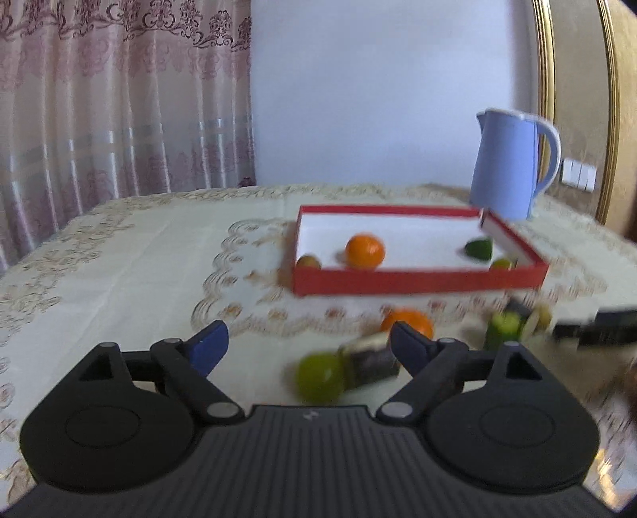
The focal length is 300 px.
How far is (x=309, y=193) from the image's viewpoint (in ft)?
1.99

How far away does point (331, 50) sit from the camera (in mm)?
1001

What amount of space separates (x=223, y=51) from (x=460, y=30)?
3.155 ft

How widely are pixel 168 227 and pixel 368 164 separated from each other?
922mm

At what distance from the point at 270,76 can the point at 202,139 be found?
41.2 centimetres

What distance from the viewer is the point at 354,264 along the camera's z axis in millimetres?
326

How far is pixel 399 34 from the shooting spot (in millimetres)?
881

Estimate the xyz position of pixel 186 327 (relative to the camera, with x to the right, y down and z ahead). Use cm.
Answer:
(-11.1, 6.6, 24.1)

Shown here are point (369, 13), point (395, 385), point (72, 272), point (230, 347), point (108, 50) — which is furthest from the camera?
point (369, 13)

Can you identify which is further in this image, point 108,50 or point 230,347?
point 108,50

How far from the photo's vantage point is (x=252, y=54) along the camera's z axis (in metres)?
1.10

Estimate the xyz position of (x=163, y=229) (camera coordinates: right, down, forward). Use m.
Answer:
(-0.242, -0.038, 0.443)

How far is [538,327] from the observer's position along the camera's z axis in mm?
217

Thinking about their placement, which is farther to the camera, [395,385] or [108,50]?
[108,50]

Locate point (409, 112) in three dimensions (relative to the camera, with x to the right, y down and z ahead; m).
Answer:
(0.382, -0.545, 1.026)

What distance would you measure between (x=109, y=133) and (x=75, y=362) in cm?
73.9

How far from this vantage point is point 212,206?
0.54 metres

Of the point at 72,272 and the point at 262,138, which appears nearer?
the point at 72,272

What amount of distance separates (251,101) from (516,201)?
114.6 centimetres

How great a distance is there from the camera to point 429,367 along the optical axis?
7.8 cm

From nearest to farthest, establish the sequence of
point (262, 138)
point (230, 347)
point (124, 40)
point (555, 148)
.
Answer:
point (230, 347) → point (555, 148) → point (124, 40) → point (262, 138)

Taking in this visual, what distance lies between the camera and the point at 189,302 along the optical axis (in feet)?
0.90

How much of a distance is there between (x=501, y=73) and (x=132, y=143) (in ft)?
4.39
